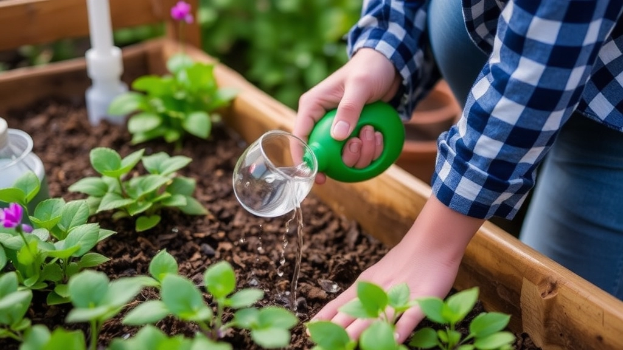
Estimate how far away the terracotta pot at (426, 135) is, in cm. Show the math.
Edges: (447, 85), (408, 172)
Physical size ≈ 23.8 cm
Size in pixels = sqrt((447 - 408)^2 + (172 - 85)^2) = 95 px
Focal length ≈ 690 px
Depth = focal length * physical size / size in pixels = 690 * 23.8 / 95 = 172.9 cm
